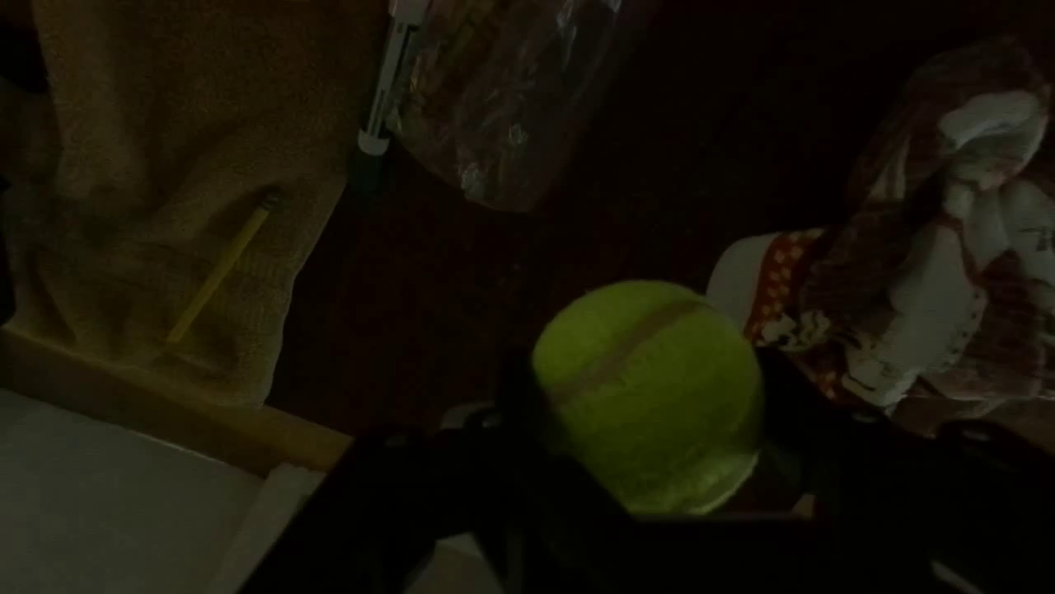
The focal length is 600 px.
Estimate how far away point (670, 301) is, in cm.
14.8
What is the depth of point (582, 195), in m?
0.353
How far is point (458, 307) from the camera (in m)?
0.411
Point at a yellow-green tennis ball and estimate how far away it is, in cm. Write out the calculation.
Position in the image: (643, 357)
Endpoints: (563, 310), (747, 477)
Span in pixels = sqrt((747 - 563)^2 + (477 - 310)^2) = 248 px
Real span ≈ 5.8 cm
Depth = focal length * real span / span in pixels = 600 * 5.8 / 248 = 14.0 cm
